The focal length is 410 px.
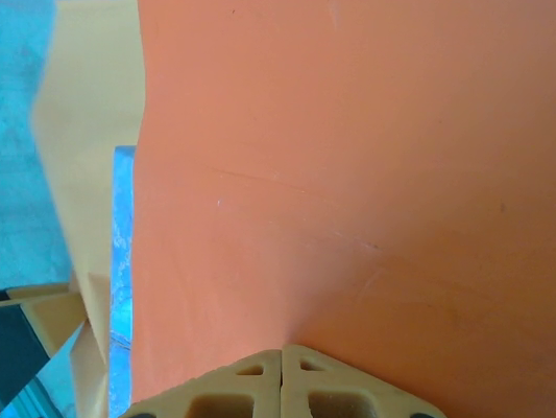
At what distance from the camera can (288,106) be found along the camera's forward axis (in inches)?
3.42

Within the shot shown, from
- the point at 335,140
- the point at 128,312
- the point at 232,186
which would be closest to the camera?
the point at 335,140

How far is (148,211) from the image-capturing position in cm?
12.7

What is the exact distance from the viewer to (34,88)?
391 millimetres

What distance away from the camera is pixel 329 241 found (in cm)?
8.4

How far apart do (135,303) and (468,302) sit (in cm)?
10.9

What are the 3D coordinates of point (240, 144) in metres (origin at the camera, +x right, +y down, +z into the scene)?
(-0.009, -0.015, 0.098)

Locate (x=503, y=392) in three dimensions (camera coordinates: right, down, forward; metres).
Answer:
(0.036, 0.029, 0.063)

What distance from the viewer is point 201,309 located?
0.373ft

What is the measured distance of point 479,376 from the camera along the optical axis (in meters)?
0.065

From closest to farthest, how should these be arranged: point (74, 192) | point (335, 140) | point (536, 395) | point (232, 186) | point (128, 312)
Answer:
point (536, 395)
point (335, 140)
point (232, 186)
point (128, 312)
point (74, 192)

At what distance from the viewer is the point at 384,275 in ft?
0.247

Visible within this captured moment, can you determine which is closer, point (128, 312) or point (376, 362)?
point (376, 362)

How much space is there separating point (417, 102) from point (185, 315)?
0.087 m

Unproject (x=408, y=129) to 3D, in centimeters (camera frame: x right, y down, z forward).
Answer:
(2.2, -1.4, 7.0)

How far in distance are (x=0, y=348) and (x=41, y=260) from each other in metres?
0.224

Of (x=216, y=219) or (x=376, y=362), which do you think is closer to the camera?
(x=376, y=362)

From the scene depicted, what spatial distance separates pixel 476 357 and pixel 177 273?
0.271ft

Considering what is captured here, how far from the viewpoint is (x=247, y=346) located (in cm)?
10.2

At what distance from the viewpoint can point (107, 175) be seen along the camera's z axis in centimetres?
30.8

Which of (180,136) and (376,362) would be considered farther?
(180,136)

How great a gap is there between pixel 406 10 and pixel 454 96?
0.016 m
